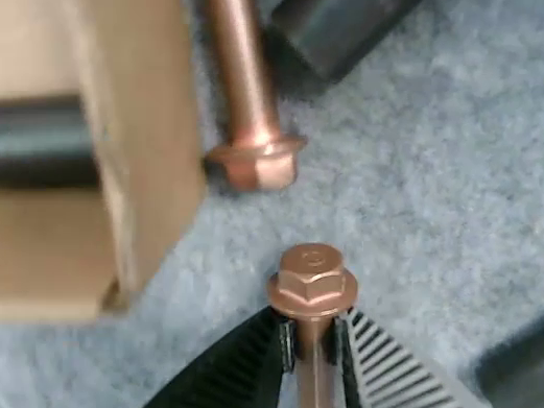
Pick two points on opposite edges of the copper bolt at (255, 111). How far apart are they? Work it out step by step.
True span: about 3.2 cm
Endpoints: (255, 188), (257, 24)
Apparent span = sqrt((257 - 255)^2 + (188 - 24)^2) = 164 px
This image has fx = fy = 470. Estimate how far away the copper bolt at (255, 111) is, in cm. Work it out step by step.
Distance from the camera = focal length * true span / apparent span = 470 * 3.2 / 164 = 9.2 cm
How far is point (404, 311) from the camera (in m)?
0.13
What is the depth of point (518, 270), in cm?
12.2
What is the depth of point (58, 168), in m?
0.10
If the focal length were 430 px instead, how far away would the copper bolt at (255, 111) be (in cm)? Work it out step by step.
Distance from the camera = focal length * true span / apparent span = 430 * 3.2 / 164 = 8.4 cm
